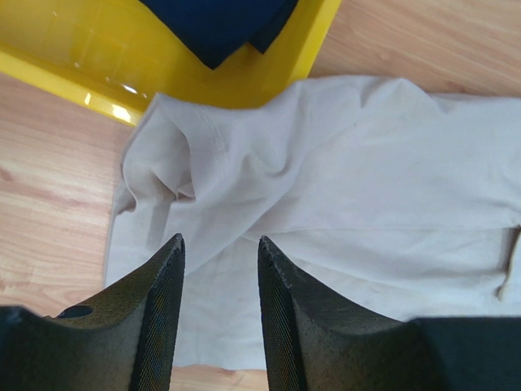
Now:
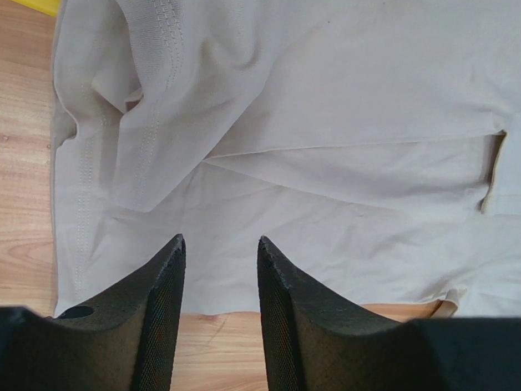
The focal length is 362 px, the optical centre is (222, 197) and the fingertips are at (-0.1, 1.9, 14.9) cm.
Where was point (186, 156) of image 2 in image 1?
[222, 236]
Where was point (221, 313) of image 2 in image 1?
[239, 369]
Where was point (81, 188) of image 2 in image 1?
[131, 248]
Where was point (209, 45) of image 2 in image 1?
[250, 158]
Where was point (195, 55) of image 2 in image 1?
[239, 166]
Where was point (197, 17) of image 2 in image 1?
[241, 140]
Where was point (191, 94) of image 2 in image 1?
[232, 189]
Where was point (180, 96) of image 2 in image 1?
[222, 190]
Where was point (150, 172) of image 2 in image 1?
[191, 244]
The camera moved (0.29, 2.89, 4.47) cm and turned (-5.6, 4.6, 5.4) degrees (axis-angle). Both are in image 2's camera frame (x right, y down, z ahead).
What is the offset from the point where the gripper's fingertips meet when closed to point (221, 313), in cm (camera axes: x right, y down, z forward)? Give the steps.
Match in image 1: (239, 369)
Lens distortion: small, but the point shifts too little to triangulate reliably
Estimated depth ≈ 33.5 cm
Right of the camera = (x − centre x) × depth ÷ focal length = (221 − 222) × 33.5 ÷ 362 = -0.1 cm
Down from the camera = (y − centre y) × depth ÷ focal length = (313 − 197) × 33.5 ÷ 362 = 10.7 cm
From the fingertips = (right, down, depth) − fingertips = (-0.1, 10.7, 33.5) − (-0.1, 1.9, 14.9) = (0.0, 8.8, 18.6) cm
Is that point where the fingertips would close? no
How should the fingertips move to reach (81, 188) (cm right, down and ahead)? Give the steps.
Match in image 1: (131, 248)
Lens distortion: small
With the camera's turn undone = (131, 248) rotated by (5.6, -4.6, -5.4) degrees = (104, 223)
Disparity in y = 223 − 188 = 35 px
Pixels from centre = 223 − 197 = 26 px
Depth = (focal length × move down − pixels from centre × move ahead) ÷ disparity = (362 × 2.89 − 26 × 4.47) ÷ 35 = (1046.18 − 116.22) ÷ 35 = 929.96 ÷ 35 = 26.6 cm
Right of the camera = (x − centre x) × depth ÷ focal length = (81 − 222) × 26.6 ÷ 362 = -10.4 cm
Down from the camera = (y − centre y) × depth ÷ focal length = (188 − 197) × 26.6 ÷ 362 = -0.7 cm
From the fingertips = (right, down, depth) − fingertips = (-10.4, -0.7, 26.6) − (-0.1, 1.9, 14.9) = (-10.3, -2.6, 11.7) cm
Is that point where the fingertips would close? no
